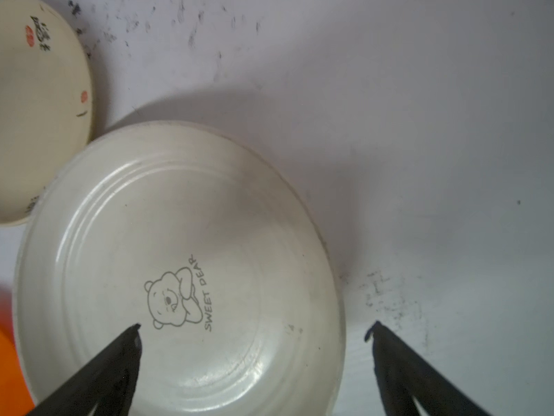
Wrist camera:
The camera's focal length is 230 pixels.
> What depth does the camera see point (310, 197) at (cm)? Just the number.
14.3
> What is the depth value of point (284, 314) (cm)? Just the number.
14.4
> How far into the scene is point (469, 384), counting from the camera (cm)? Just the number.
13.5
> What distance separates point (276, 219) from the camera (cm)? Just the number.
14.4
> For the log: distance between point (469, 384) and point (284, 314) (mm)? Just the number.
102
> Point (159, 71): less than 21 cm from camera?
Yep.
